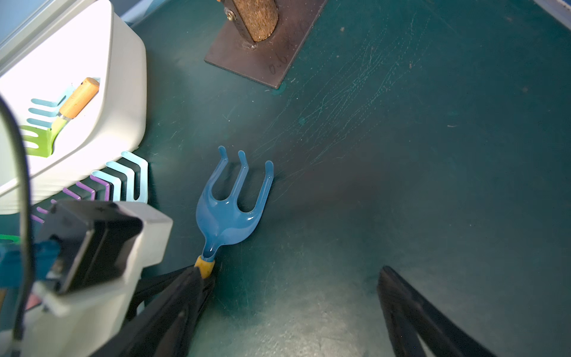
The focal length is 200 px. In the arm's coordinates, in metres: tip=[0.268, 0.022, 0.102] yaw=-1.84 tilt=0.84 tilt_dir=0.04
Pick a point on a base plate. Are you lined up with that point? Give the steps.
Base plate: pixel (262, 63)
Going straight down, the gripper lands at: (320, 265)
Error right in the image ≈ -0.065 m
Error up in the image ≈ 0.229 m
Image right, in the arm's axes = (cos(yaw), sin(yaw)) = (cos(-1.84), sin(-1.84)) = (-0.266, -0.964)
Image up, in the arm's axes = (-sin(yaw), cos(yaw)) = (0.964, -0.266)
Move = error right × image right + error up × image up = -0.065 × (-0.266, -0.964) + 0.229 × (0.964, -0.266) = (0.238, 0.002) m
New position = tip + move = (0.268, 0.022) + (0.238, 0.002) = (0.506, 0.024) m
Length of the move = √(0.238² + 0.002²) = 0.238 m
Lined up (within 0.02 m)? 0.238 ≥ 0.02, so no
